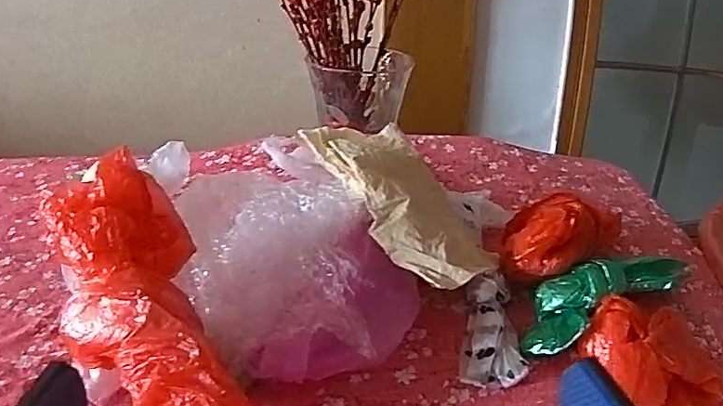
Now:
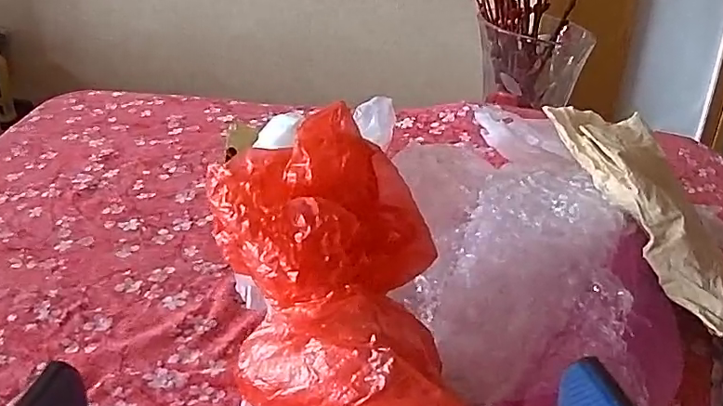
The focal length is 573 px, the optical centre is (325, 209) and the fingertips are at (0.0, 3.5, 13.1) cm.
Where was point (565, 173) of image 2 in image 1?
[327, 181]
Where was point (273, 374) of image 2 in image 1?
[81, 327]
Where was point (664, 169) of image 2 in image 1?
[409, 166]
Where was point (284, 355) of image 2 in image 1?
[87, 311]
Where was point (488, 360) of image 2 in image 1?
[239, 321]
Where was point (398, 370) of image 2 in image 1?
[153, 310]
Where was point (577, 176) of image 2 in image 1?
[333, 182]
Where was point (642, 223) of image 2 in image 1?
[368, 209]
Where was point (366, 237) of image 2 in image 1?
[145, 236]
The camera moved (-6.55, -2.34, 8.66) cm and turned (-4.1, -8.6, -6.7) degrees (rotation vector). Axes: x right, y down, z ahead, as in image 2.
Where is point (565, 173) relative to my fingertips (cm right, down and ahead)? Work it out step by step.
In image 1: (327, 181)
Lens distortion: too large to triangulate
Estimated depth ≈ 26.8 cm
Right of the camera ≈ 12.0 cm
Down from the camera ≈ -1.8 cm
Offset = (right, down, depth) - fingertips = (12.0, -1.8, 26.8) - (0.0, 3.5, 13.1) = (12.0, -5.3, 13.7) cm
Would closing now pinch that exact spot? no
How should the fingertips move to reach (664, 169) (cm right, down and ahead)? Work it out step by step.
In image 1: (409, 166)
Lens distortion: too large to triangulate
Estimated depth ≈ 25.4 cm
Right of the camera ≈ 17.3 cm
Down from the camera ≈ -2.0 cm
Offset = (right, down, depth) - fingertips = (17.3, -2.0, 25.4) - (0.0, 3.5, 13.1) = (17.3, -5.5, 12.3) cm
Would closing now pinch that exact spot? no
